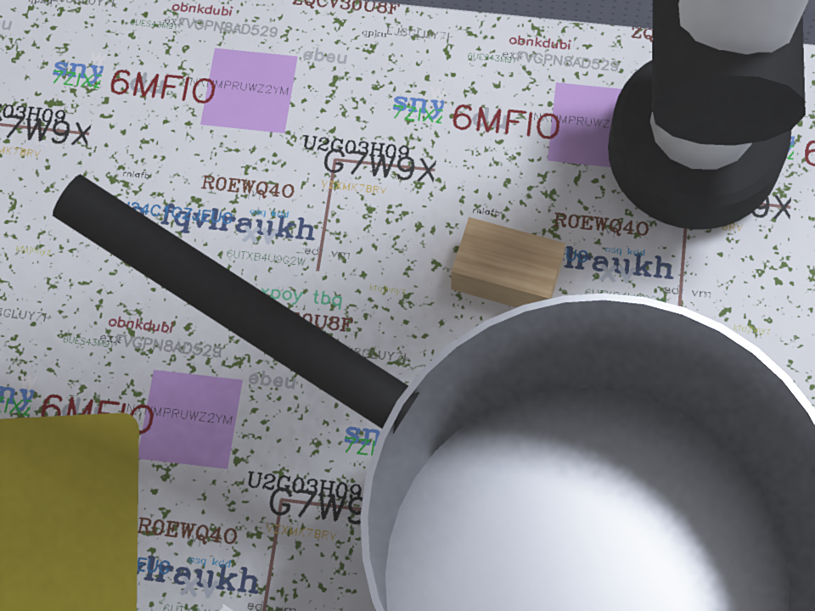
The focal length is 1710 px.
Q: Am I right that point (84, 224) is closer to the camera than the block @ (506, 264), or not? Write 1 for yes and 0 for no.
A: 1
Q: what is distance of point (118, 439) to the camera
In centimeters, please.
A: About 83.1 cm.
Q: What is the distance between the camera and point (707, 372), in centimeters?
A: About 76.6 cm.
